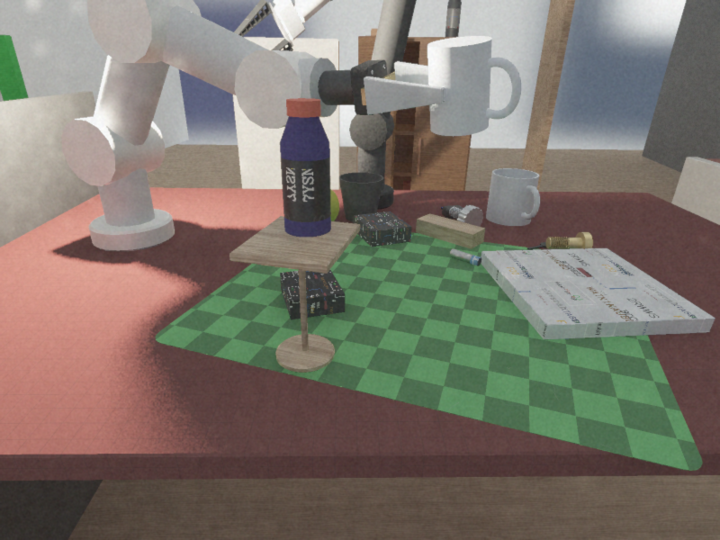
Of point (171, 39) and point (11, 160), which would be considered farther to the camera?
point (11, 160)

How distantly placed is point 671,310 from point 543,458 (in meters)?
0.300

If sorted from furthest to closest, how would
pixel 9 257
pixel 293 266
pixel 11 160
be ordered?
pixel 11 160
pixel 9 257
pixel 293 266

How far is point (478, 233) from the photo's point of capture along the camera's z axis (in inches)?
29.96

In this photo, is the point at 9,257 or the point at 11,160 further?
the point at 11,160

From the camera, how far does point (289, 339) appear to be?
1.614 ft

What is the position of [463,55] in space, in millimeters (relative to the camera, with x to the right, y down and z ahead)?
(110, -228, 474)

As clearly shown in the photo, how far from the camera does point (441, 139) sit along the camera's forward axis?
2.060 meters

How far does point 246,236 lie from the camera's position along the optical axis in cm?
79.7

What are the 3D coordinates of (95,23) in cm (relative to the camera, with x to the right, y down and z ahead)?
(-34.2, -31.9, 57.7)

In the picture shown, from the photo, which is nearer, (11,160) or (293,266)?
(293,266)

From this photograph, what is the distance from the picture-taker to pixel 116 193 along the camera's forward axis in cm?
70.9

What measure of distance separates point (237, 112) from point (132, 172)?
1.254 metres

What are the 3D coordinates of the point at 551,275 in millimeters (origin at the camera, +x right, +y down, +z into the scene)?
(266, 8, 620)

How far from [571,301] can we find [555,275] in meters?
0.072

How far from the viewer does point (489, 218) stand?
2.939ft

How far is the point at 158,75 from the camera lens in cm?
63.5

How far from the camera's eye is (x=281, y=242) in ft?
1.340

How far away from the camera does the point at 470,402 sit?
417 millimetres

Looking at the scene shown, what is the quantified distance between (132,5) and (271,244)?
39.3 centimetres

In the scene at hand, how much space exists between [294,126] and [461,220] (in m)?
0.497

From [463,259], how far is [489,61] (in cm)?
30.2

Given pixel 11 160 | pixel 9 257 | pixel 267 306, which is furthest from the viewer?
pixel 11 160
